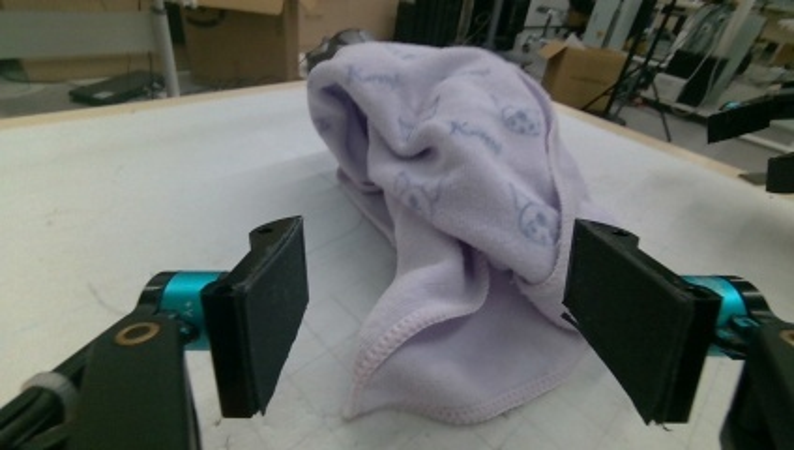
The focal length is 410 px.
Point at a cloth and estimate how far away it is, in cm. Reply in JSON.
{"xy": [459, 233], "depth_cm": 15.6}
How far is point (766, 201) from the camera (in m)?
0.349
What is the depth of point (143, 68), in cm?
187.0
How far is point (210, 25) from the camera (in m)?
1.949
